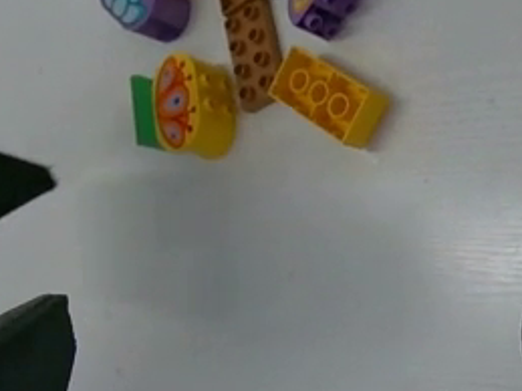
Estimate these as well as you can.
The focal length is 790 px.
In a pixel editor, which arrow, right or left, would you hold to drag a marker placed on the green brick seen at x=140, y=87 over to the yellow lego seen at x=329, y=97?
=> right
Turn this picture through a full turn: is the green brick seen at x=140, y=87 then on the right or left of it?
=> left
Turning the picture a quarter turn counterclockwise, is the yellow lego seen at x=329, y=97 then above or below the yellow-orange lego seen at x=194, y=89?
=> above
